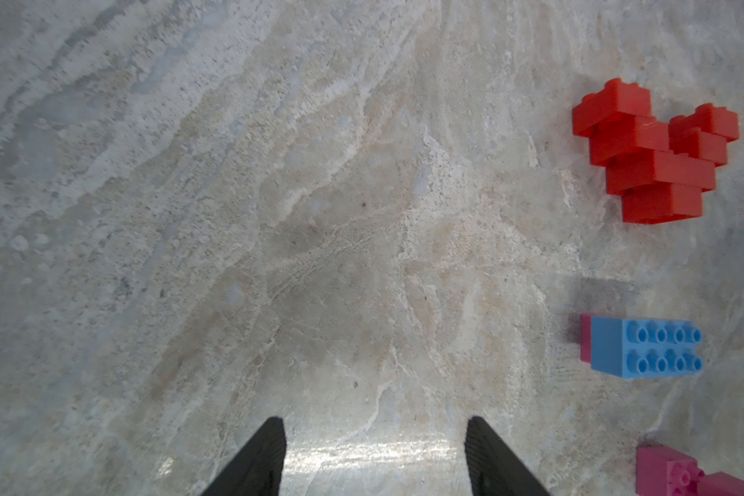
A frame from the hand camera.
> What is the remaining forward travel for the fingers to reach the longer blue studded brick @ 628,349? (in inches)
3 inches more.
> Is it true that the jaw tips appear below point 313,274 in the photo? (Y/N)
Y.
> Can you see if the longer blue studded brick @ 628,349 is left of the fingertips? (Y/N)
N
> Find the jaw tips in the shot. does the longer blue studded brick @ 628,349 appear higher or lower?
In the shot, the longer blue studded brick @ 628,349 appears higher than the jaw tips.
